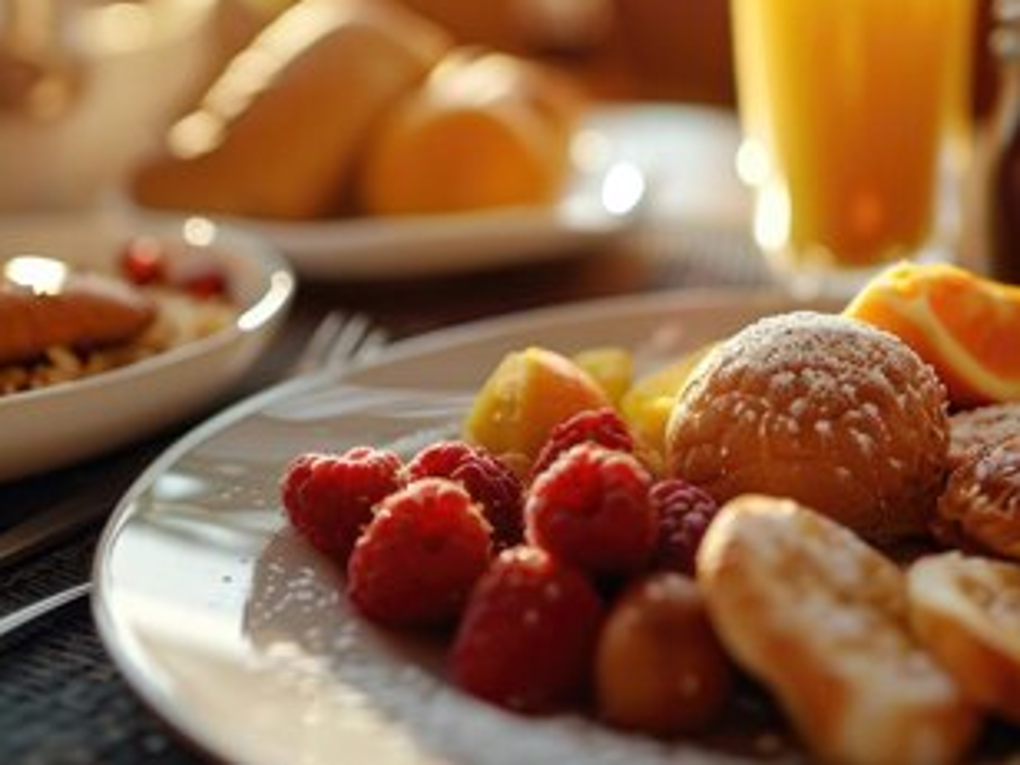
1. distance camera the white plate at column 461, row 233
67.4 cm.
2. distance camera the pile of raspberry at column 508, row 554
41.9 cm.
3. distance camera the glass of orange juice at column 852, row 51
70.6 cm.
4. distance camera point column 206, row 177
74.7 cm.
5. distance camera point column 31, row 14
73.2 cm.
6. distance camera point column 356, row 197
78.2 cm.
